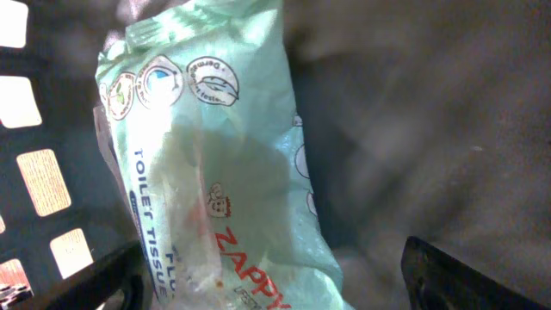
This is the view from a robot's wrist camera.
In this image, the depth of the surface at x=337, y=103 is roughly 4 in.
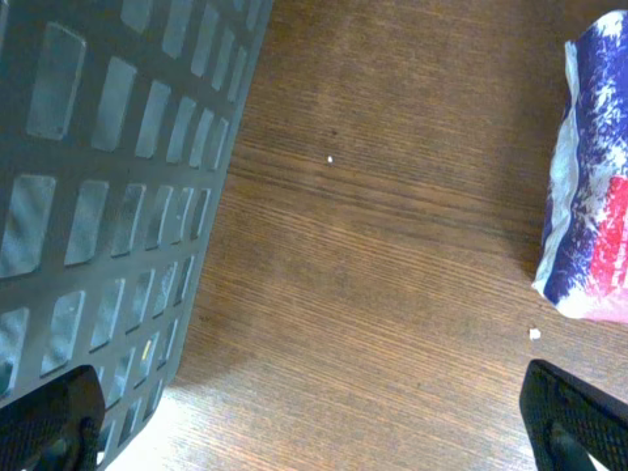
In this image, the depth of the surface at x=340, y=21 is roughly 10 in.
